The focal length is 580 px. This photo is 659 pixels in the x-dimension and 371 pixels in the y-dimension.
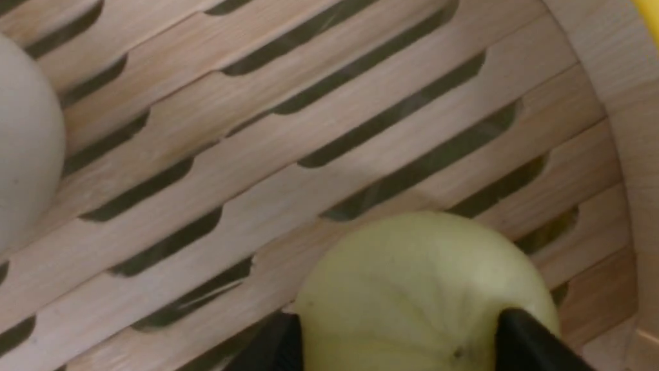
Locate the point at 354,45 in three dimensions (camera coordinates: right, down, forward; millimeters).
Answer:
(6, -33, 141)

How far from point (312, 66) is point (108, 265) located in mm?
67

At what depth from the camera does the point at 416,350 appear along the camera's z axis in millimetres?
110

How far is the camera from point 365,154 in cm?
13.9

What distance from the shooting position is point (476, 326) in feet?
0.363

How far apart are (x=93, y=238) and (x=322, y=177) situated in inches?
2.19

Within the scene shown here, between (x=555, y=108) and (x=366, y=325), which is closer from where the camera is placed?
(x=366, y=325)

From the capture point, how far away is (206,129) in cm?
14.4

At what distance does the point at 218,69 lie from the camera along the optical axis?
145mm

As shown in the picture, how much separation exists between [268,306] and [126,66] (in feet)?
0.219

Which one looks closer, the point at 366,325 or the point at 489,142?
the point at 366,325

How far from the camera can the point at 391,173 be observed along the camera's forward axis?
0.139 metres

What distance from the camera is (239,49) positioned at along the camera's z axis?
14.4 cm

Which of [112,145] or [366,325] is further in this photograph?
[112,145]

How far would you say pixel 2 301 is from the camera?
0.142 m

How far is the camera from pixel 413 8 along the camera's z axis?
0.140 metres

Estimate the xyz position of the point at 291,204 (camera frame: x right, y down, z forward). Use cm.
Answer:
(-0.9, 0.5, 14.0)

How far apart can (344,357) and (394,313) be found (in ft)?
0.042

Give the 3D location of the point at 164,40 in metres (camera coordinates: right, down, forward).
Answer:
(-0.040, -0.035, 0.146)

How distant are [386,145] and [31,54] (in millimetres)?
87

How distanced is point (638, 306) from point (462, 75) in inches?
2.80
